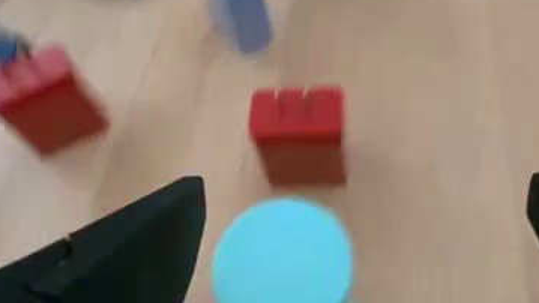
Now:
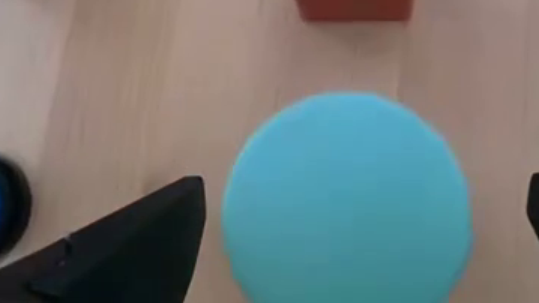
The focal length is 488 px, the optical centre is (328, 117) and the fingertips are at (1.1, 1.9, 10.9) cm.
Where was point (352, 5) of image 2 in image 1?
[303, 171]
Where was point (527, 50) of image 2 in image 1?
[428, 200]
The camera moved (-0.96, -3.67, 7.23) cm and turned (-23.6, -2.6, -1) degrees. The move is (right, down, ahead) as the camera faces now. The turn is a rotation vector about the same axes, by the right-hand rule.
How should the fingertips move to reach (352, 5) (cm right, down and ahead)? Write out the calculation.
In image 1: (303, 171)
Lens distortion: small
Corrected for the turn = (303, 171) rotated by (23.6, 2.6, 1) degrees = (326, -35)
Disparity in y = -35 - 5 = -40 px
Pixels from centre = -35 - 117 = -152 px
Depth = (focal length * move down - pixels from centre * move ahead) / disparity = (488 * (-3.67) - (-152) * 7.23) / (-40) = (-1790.96 - (-1098.96)) / (-40) = -692 / (-40) = 17.3 cm
Right of the camera = (x - centre x) * depth / focal length = (352 - 328) * 17.3 / 488 = 0.9 cm
Down from the camera = (y - centre y) * depth / focal length = (5 - 117) * 17.3 / 488 = -4.0 cm
Offset = (right, down, depth) - fingertips = (0.9, -4.0, 17.3) - (1.1, 1.9, 10.9) = (-0.2, -5.9, 6.4) cm
Between the fingers? no
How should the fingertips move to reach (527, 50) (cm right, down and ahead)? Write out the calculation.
In image 1: (428, 200)
Lens distortion: small
Corrected for the turn = (428, 200) rotated by (23.6, 2.6, 1) degrees = (454, -2)
Disparity in x = 454 - 527 = -73 px
Pixels from centre = 454 - 328 = 126 px
Depth = (focal length * move right - pixels from centre * move ahead) / disparity = (488 * (-0.96) - 126 * 7.23) / (-73) = (-468.48 - 910.98) / (-73) = -1379.46 / (-73) = 18.9 cm
Right of the camera = (x - centre x) * depth / focal length = (527 - 328) * 18.9 / 488 = 7.7 cm
Down from the camera = (y - centre y) * depth / focal length = (50 - 117) * 18.9 / 488 = -2.6 cm
Offset = (right, down, depth) - fingertips = (7.7, -2.6, 18.9) - (1.1, 1.9, 10.9) = (6.6, -4.5, 8.0) cm
Between the fingers? no
